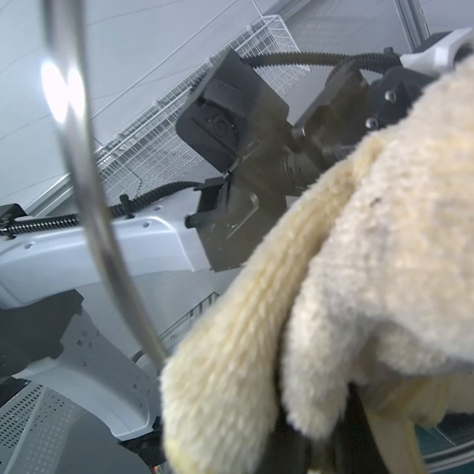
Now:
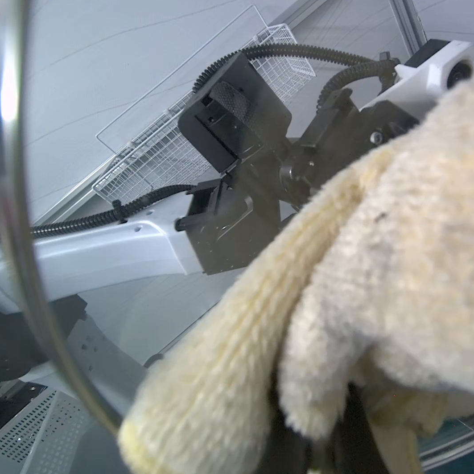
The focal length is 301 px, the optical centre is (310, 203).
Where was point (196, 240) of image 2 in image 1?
moved
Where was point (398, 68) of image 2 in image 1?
moved
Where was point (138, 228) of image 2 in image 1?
moved
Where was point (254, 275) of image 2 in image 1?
moved
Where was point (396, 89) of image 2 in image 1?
moved
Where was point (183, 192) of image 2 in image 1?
moved
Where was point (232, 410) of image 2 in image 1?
moved
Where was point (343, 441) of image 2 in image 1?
on the gripper
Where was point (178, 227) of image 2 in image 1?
moved
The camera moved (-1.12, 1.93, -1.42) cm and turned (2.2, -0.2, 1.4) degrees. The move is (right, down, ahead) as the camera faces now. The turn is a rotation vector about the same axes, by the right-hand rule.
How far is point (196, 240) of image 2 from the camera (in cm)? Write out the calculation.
In image 1: it moved, so can't triangulate
Estimated depth: about 23.4 cm
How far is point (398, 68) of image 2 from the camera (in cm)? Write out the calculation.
In image 1: it moved, so can't triangulate
Estimated depth: about 19.8 cm
